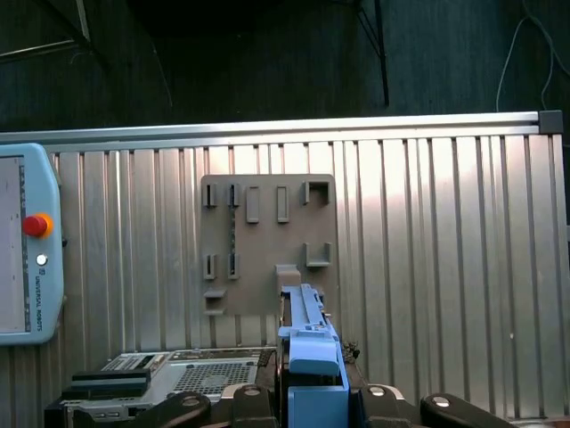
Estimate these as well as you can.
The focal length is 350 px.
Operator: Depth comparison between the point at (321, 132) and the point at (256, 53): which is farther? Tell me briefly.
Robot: The farther one is the point at (256, 53).
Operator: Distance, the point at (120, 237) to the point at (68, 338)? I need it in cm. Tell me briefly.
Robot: About 17.8 centimeters, straight-line.
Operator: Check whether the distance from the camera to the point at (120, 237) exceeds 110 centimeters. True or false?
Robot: false
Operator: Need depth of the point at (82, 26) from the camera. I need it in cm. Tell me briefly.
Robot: It's about 126.9 centimeters away.
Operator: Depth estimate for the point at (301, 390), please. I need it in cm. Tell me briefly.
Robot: Close to 11.7 centimeters.
